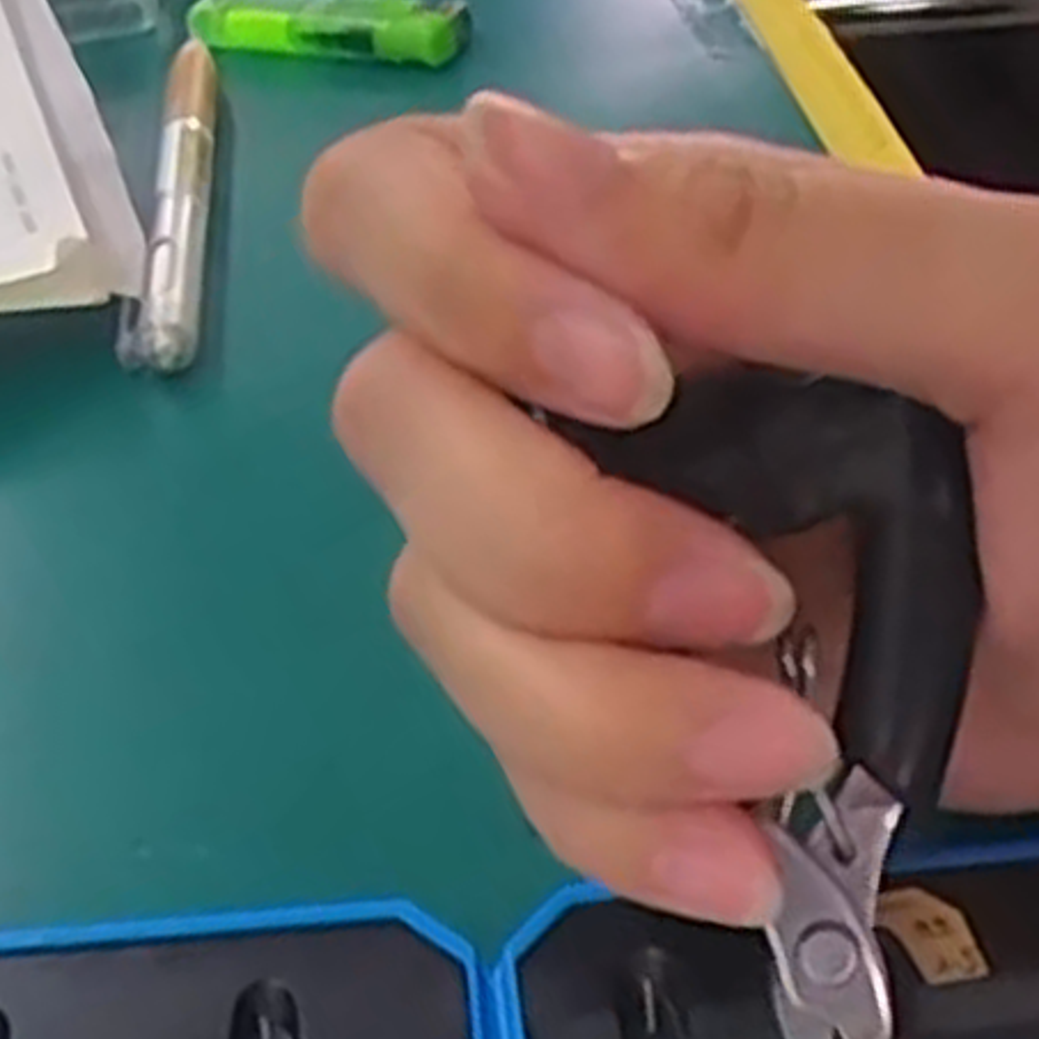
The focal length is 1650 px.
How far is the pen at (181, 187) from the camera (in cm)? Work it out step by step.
Edges: (197, 37), (149, 372)
Real size across the view: about 7.3 cm
Size in the image = sqrt((197 - 149)^2 + (372 - 37)^2) = 338 px
Distance = focal length * real size / size in the image = 1650 * 7.3 / 338 = 35.6 cm
